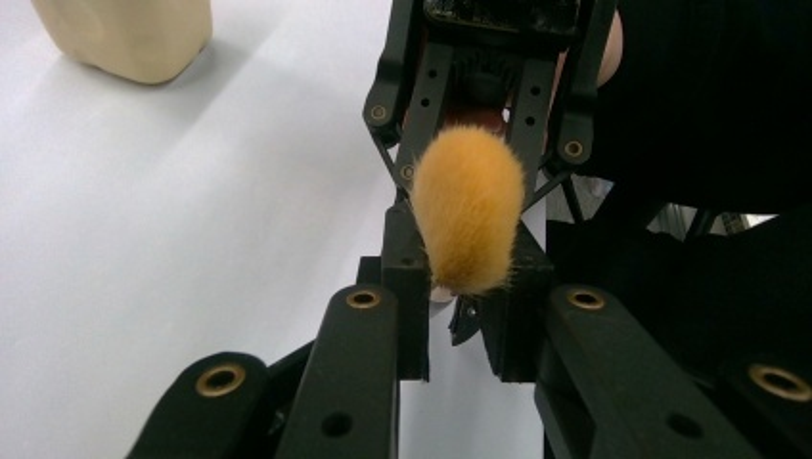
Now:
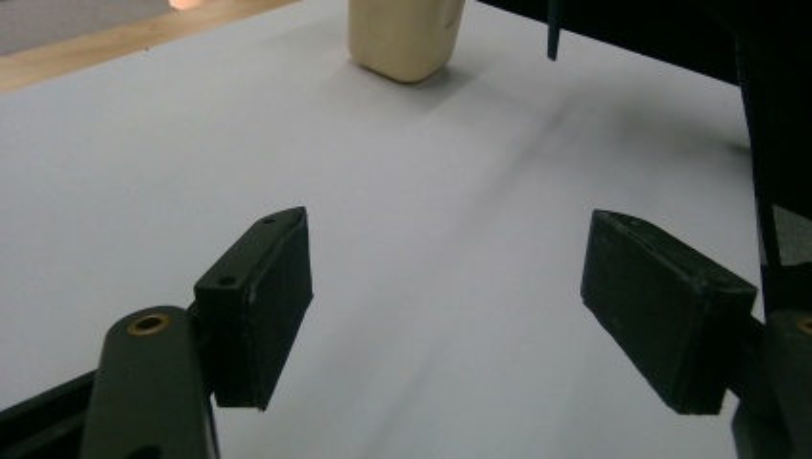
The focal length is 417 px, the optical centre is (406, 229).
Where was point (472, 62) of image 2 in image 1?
[246, 28]
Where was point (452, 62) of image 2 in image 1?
[219, 33]
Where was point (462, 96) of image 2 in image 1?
[235, 90]
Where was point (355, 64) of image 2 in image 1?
[74, 61]
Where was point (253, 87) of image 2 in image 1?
out of view
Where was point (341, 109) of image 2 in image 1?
[61, 149]
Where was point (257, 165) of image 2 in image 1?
out of view
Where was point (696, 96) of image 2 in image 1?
hidden
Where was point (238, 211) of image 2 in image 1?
out of view
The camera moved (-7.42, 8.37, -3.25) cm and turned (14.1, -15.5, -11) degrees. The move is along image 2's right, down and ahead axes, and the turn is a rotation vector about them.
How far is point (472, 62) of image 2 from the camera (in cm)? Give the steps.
Same point in image 1: (246, 28)
Lens distortion: small
With the camera's turn undone = (246, 28) rotated by (-14.1, 15.5, 11) degrees = (400, 137)
Parallax in y = 137 - 62 = 75 px
Pixels from centre = 137 - 229 = -92 px
Depth = (focal length × move down - pixels from centre × move ahead) / parallax = (417 × 8.37 - (-92) × (-3.25)) / 75 = (3490.29 - 299) / 75 = 3191.29 / 75 = 42.6 cm
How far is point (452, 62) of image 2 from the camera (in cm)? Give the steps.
Same point in image 1: (219, 33)
Lens distortion: small
With the camera's turn undone = (219, 33) rotated by (-14.1, 15.5, 11) degrees = (377, 139)
Parallax in y = 139 - 62 = 77 px
Pixels from centre = 139 - 229 = -90 px
Depth = (focal length × move down - pixels from centre × move ahead) / parallax = (417 × 8.37 - (-90) × (-3.25)) / 77 = (3490.29 - 292.5) / 77 = 3197.79 / 77 = 41.5 cm
